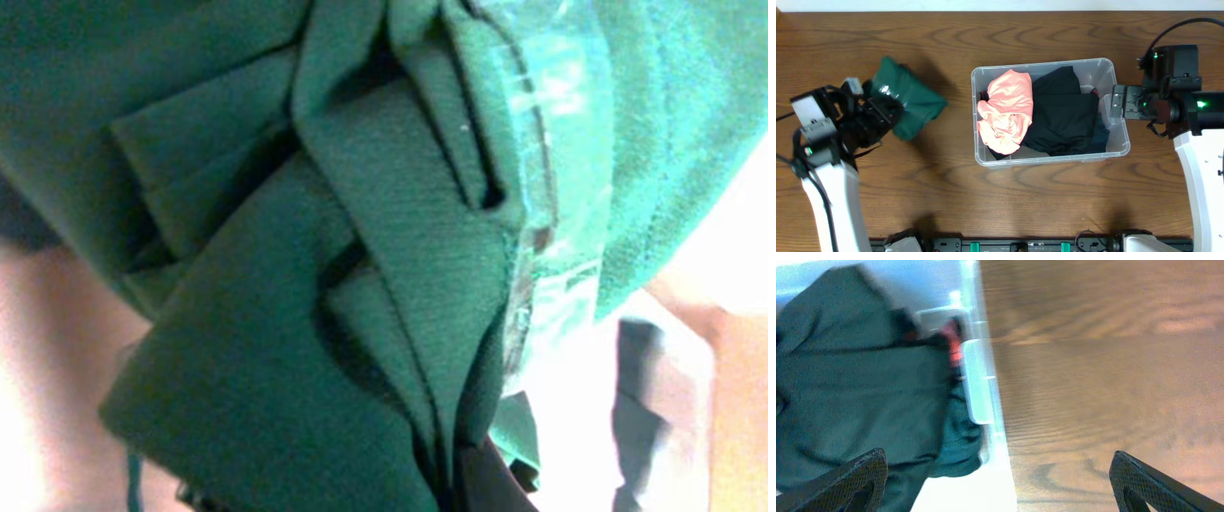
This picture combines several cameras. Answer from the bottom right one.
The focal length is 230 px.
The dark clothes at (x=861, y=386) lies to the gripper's left.
